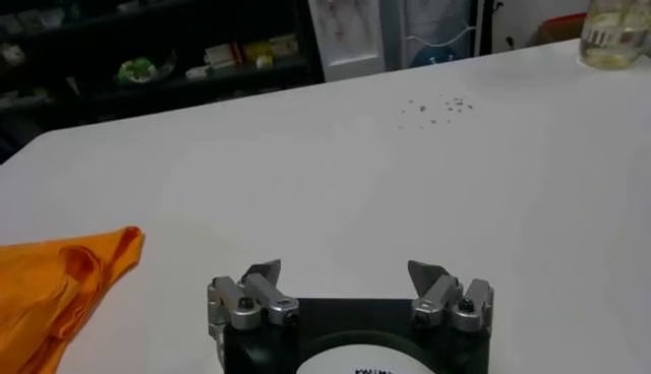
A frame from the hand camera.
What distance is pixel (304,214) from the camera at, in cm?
40.0 cm
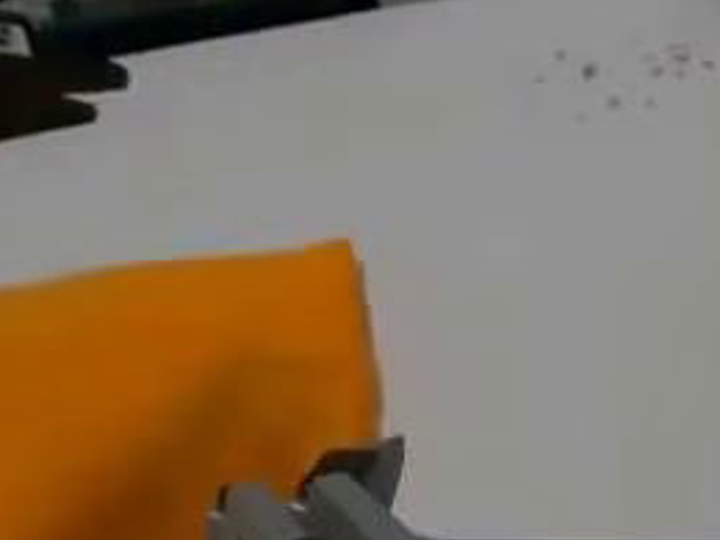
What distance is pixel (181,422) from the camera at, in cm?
37.3 cm
